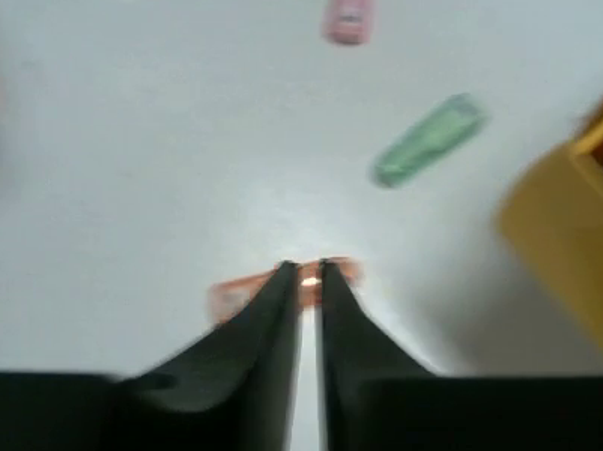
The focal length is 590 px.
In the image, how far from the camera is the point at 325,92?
1.308ft

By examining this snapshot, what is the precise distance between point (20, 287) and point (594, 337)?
307mm

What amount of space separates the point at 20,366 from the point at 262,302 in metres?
0.273

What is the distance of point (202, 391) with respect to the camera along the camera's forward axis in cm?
7.2

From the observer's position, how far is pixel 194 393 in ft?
0.231

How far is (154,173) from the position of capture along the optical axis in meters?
0.375

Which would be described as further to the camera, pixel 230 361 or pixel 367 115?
pixel 367 115

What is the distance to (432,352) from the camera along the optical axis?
34.4cm

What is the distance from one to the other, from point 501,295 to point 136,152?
0.807ft

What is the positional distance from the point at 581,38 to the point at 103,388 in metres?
0.468

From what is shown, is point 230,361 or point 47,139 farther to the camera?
point 47,139

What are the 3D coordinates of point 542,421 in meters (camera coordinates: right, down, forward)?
(0.013, 0.011, 0.032)

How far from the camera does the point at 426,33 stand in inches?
16.42

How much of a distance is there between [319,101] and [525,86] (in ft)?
0.483

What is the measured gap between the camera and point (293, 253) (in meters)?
0.362

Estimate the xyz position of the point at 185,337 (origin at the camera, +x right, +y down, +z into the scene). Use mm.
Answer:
(-66, 64, 343)

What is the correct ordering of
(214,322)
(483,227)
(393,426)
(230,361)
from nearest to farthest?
(393,426), (230,361), (214,322), (483,227)

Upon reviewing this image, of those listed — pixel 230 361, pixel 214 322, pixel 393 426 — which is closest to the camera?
pixel 393 426

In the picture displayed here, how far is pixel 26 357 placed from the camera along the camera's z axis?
0.337 metres

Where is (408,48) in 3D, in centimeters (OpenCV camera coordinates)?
(7.6, -12.6, 41.2)

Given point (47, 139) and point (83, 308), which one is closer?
point (83, 308)

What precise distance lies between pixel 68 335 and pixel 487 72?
1.054 feet

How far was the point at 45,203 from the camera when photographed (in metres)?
0.367
